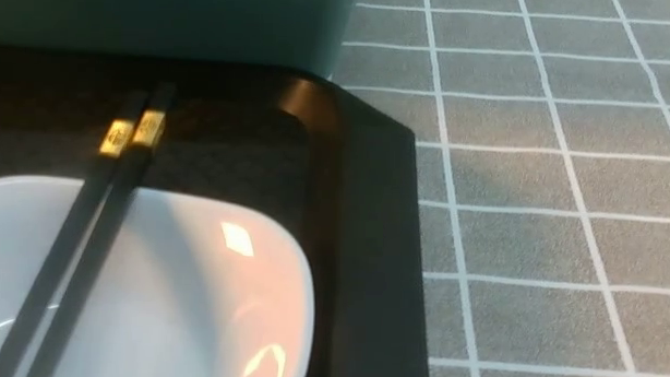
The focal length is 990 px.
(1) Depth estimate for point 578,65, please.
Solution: 453 millimetres
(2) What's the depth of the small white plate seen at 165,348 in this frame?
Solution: 283 millimetres
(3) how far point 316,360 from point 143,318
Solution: 56 millimetres
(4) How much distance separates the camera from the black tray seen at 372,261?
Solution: 286 millimetres
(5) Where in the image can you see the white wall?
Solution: not in this picture
